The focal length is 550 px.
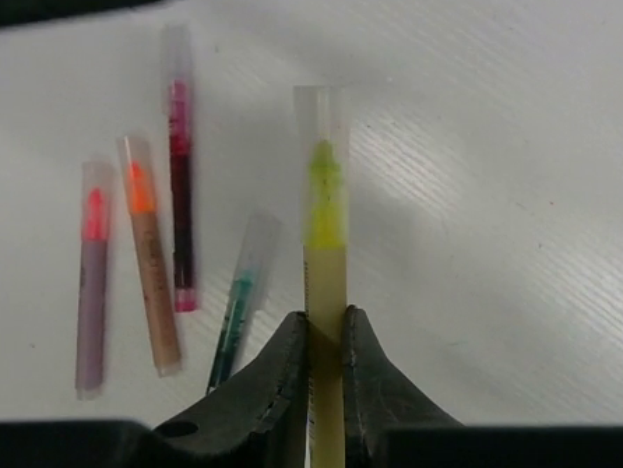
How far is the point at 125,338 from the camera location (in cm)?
27.9

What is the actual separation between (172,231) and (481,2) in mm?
176

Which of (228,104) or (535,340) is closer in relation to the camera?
(535,340)

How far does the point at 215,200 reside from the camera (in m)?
0.269

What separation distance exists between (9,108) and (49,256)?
0.082 metres

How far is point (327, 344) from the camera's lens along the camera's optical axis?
0.129 metres

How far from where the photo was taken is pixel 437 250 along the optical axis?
0.788ft

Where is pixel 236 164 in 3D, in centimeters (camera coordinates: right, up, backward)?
(-3.5, 3.3, -26.7)

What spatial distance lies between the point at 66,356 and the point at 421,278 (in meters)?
0.184

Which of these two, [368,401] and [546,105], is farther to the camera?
[546,105]

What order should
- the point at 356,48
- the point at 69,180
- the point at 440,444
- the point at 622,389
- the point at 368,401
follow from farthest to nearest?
the point at 69,180 > the point at 356,48 > the point at 622,389 > the point at 368,401 > the point at 440,444

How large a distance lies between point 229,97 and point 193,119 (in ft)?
0.069

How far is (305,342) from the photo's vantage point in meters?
0.118

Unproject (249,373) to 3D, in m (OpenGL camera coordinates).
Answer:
(-0.011, -0.025, -0.098)

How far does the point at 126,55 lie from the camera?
0.931 feet

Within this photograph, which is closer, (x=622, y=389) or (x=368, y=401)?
(x=368, y=401)

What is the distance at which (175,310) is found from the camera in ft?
0.891

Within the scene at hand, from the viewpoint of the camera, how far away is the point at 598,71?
225mm

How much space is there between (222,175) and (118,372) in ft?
0.367

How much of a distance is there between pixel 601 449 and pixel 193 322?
251 mm

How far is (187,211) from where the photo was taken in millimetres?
269

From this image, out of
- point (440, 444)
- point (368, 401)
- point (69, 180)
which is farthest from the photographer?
point (69, 180)

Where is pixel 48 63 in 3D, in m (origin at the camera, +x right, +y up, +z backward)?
(-0.136, 0.088, -0.296)
